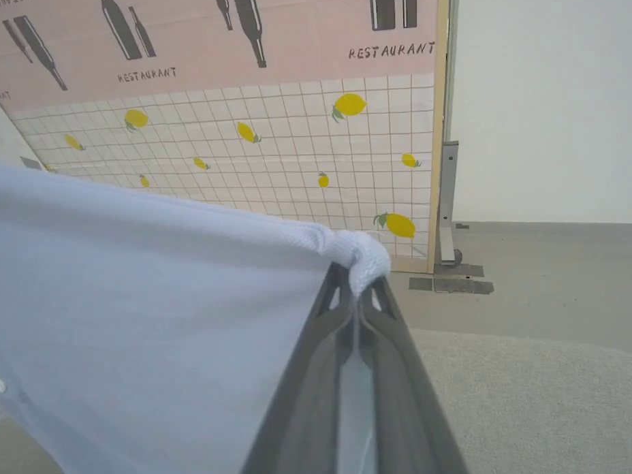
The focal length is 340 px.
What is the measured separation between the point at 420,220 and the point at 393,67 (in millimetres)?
412

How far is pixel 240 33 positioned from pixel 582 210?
1072mm

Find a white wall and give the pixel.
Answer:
(617,107)

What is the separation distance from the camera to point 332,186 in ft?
3.046

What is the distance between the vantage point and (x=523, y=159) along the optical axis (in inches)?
35.88

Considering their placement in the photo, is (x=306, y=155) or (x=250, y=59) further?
(x=306, y=155)

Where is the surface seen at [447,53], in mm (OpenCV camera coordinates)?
(263, -369, 646)

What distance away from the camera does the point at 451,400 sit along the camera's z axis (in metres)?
0.427

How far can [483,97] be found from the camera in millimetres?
839

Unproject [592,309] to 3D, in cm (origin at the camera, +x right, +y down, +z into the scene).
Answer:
(74.5, 19.6, 83.3)

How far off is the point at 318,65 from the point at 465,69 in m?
0.384

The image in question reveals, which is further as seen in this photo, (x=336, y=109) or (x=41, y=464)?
(x=336, y=109)

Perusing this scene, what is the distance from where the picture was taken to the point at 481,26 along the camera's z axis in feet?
2.428

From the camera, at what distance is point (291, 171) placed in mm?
934

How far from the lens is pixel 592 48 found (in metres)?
0.701

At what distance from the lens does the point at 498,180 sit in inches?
38.50

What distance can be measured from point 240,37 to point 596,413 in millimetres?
898

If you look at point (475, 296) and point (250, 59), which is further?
point (475, 296)

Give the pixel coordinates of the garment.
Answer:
(112, 319)
